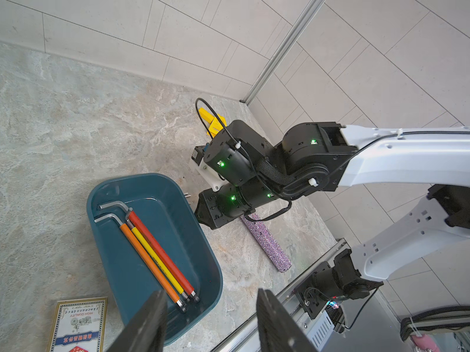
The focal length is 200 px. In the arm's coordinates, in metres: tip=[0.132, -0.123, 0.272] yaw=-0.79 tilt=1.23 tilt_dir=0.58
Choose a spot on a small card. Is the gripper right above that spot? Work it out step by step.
Small card: pixel (79, 319)
Going straight down, the gripper lands at: (116, 338)
Gap right in the image ≈ -0.053 m
Gap up in the image ≈ 0.015 m
Image right, in the arm's axes = (cos(yaw), sin(yaw)) = (cos(-0.79), sin(-0.79)) = (0.704, -0.710)
Image up, in the arm's axes = (-sin(yaw), cos(yaw)) = (0.710, 0.704)
Move = gap right × image right + gap up × image up = -0.053 × (0.704, -0.710) + 0.015 × (0.710, 0.704) = (-0.027, 0.048) m
Goal = tip + move = (0.132, -0.123) + (-0.027, 0.048) = (0.105, -0.075) m
Distance to move = √((-0.027)² + 0.048²) = 0.055 m
Lined up (within 0.02 m)? 0.055 ≥ 0.02, so no
